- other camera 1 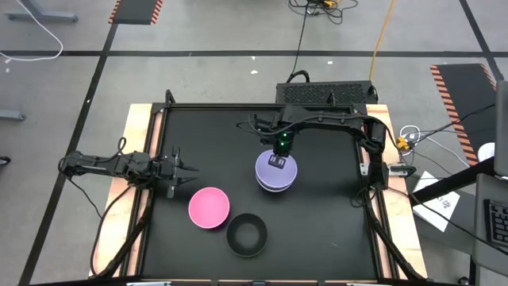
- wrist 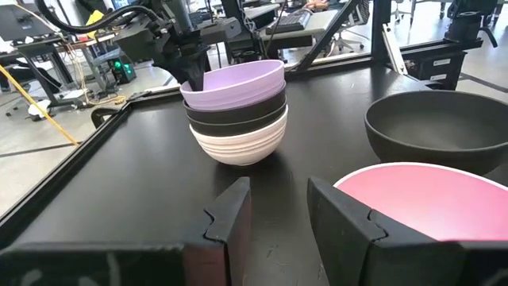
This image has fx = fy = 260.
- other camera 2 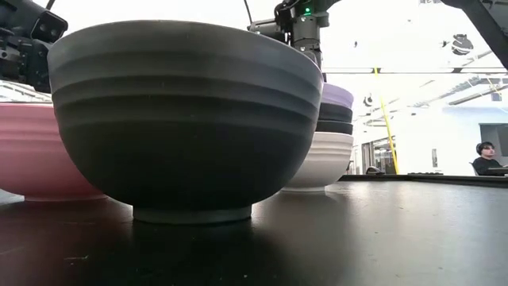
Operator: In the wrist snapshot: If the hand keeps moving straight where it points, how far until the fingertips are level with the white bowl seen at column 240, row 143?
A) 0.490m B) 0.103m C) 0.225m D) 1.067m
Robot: C
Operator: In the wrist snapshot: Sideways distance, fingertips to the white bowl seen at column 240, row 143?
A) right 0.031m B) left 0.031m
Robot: B
